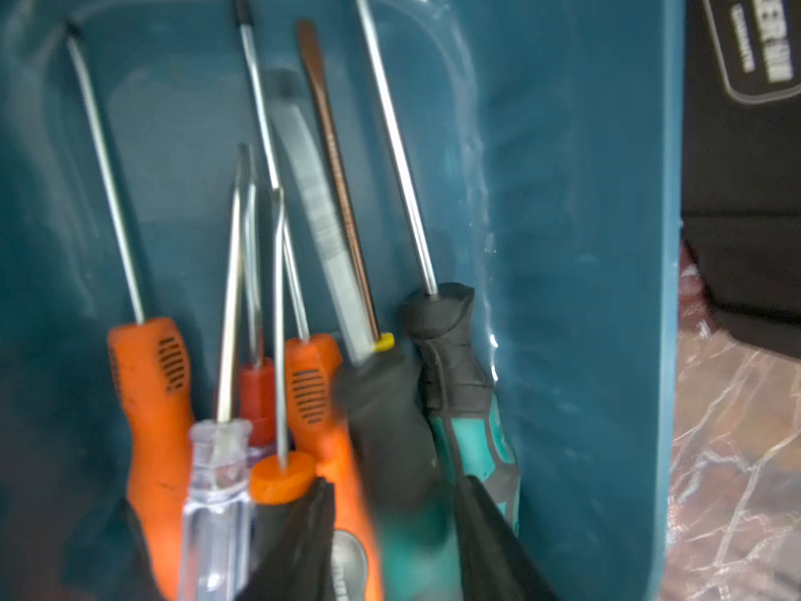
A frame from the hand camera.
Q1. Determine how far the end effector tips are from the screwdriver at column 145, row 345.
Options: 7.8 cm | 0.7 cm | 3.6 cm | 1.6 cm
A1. 7.8 cm

